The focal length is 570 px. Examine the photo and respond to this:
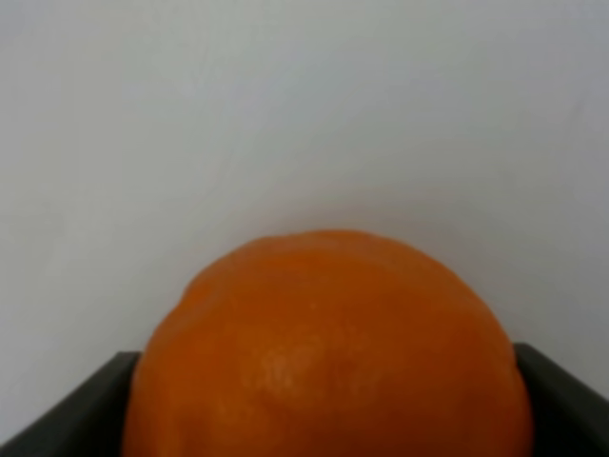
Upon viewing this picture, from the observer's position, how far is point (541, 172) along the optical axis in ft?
0.41

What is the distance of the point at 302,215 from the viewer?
0.422 feet

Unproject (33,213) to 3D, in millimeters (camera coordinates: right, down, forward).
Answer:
(-61, -4, 131)

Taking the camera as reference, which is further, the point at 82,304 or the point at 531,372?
the point at 82,304

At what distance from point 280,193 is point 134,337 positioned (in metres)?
0.05

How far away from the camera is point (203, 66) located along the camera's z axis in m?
0.12

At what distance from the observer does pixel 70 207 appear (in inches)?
5.12

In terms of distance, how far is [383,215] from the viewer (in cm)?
12.8

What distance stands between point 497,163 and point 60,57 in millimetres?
96

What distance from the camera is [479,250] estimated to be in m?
0.13

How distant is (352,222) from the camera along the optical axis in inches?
5.07

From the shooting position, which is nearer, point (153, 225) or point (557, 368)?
point (557, 368)

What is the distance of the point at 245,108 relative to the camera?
12.3cm

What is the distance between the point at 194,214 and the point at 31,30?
51 millimetres

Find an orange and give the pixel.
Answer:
[328, 353]

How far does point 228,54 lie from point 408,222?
2.10 inches

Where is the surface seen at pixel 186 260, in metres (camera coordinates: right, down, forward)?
(-0.027, 0.006, 0.132)
